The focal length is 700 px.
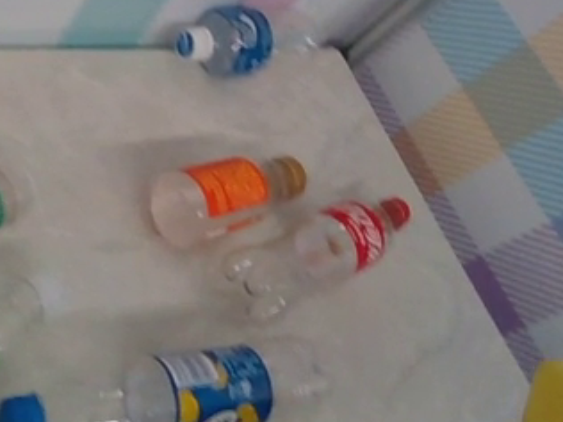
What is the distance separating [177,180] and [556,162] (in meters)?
0.453

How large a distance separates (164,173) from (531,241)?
46.2 cm

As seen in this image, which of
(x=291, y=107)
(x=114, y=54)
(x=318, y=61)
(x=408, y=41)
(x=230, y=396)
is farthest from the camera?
(x=408, y=41)

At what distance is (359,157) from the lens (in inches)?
30.49

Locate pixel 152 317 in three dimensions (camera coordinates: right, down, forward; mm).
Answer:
(-95, 77, 512)

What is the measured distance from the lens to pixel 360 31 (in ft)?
2.877

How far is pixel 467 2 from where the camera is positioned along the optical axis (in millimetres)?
816

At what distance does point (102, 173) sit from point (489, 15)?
0.491m

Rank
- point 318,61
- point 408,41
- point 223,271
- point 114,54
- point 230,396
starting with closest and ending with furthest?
point 230,396
point 223,271
point 114,54
point 318,61
point 408,41

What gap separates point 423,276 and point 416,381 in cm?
12.0

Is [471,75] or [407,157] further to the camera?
[407,157]

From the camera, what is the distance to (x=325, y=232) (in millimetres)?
604

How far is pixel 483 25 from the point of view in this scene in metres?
0.810

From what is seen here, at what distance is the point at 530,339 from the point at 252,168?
0.440m

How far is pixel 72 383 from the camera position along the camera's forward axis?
452 mm

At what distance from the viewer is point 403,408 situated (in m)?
0.637

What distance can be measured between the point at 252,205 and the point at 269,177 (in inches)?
2.53

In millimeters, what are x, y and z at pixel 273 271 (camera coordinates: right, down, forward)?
(-8, 46, 553)

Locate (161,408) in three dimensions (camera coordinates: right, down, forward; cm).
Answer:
(-7.2, 11.6, 42.1)

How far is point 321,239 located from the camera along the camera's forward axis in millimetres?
605

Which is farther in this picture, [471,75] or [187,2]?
[471,75]

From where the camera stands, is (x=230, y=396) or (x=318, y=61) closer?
(x=230, y=396)

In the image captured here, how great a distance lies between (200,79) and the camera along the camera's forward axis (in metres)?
0.668
